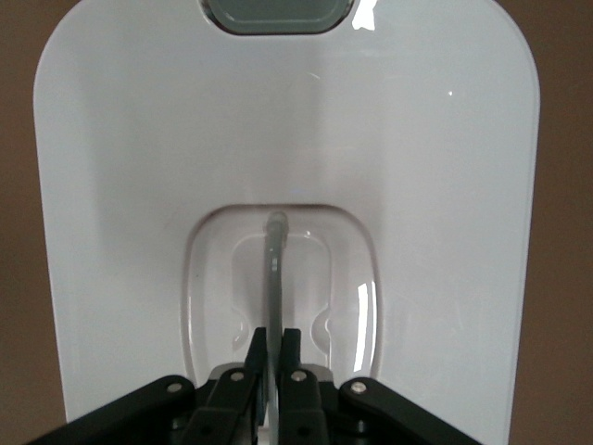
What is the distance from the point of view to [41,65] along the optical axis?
159 millimetres

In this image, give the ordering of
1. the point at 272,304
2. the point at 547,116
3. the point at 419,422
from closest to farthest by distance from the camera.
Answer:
1. the point at 419,422
2. the point at 272,304
3. the point at 547,116

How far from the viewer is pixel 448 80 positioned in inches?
6.13

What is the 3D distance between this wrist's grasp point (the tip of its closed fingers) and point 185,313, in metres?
0.05

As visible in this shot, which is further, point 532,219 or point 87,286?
point 532,219

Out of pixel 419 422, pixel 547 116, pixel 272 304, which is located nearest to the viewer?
pixel 419 422

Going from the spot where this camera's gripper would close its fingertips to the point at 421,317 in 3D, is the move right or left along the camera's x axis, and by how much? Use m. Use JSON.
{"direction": "right", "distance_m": 0.069}

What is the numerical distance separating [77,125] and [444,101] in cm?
16.7

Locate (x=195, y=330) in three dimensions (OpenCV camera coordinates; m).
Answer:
(-0.052, 0.053, 0.181)

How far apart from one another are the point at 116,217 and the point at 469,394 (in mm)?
195

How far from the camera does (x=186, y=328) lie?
0.18 metres

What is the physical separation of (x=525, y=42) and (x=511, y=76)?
3.4cm

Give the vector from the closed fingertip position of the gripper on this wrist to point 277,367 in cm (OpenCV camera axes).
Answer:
(0.1, -0.4, -1.7)

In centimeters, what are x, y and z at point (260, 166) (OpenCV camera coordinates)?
(-1.8, -2.8, 16.5)

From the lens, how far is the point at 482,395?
0.588 ft

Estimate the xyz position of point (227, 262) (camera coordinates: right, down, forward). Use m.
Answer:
(-0.035, 0.018, 0.175)

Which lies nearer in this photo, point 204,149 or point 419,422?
point 419,422

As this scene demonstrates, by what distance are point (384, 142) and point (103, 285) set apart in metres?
0.15

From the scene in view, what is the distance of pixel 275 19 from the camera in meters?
0.15

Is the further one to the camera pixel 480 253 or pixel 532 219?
pixel 532 219

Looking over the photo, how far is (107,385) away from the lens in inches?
7.17

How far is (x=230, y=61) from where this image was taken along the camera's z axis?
15.7 cm

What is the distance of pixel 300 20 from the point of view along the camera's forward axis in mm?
152

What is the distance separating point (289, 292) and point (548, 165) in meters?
0.16

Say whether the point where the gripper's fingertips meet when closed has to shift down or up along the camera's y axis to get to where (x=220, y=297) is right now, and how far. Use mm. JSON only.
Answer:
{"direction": "up", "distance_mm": 27}

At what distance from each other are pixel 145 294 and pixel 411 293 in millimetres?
131

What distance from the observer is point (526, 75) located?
0.513 feet
